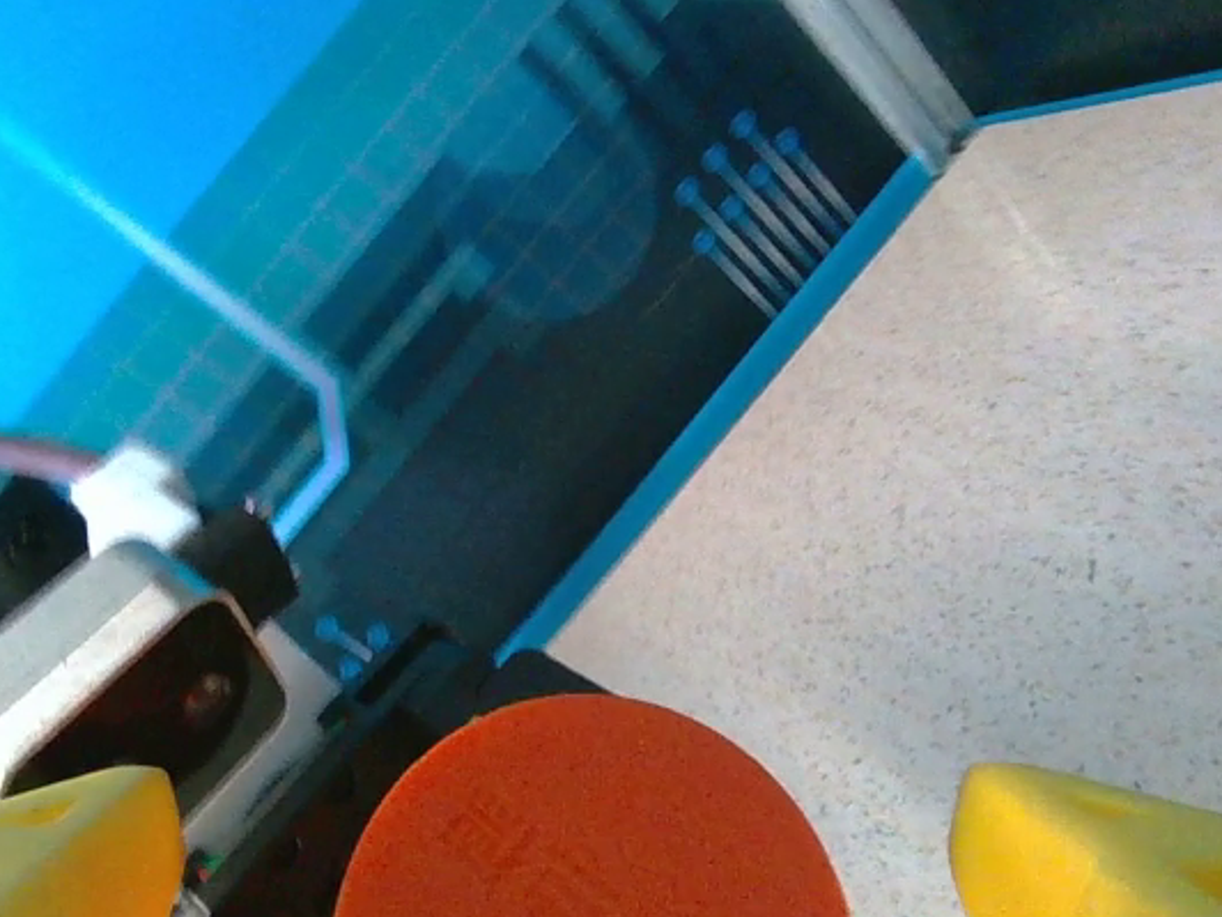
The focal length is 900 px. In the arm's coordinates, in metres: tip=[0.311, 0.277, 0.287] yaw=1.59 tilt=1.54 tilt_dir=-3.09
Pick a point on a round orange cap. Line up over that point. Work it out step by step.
Round orange cap: pixel (593, 869)
Going straight down, the gripper lands at: (563, 812)
Error right in the picture ≈ 0.004 m
Error up in the picture ≈ -0.009 m
Picture right, in the arm's axes = (cos(yaw), sin(yaw)) = (cos(1.59), sin(1.59)) = (-0.019, 1.000)
Picture up, in the arm's axes = (-sin(yaw), cos(yaw)) = (-1.000, -0.019)
Move = error right × picture right + error up × picture up = 0.004 × (-0.019, 1.000) + (-0.009) × (-1.000, -0.019) = (0.009, 0.004) m
New position = tip + move = (0.311, 0.277) + (0.009, 0.004) = (0.320, 0.281) m
Distance to move = √(0.009² + 0.004²) = 0.010 m
Lined up already (within 0.02 m)? 0.010 < 0.02, so yes
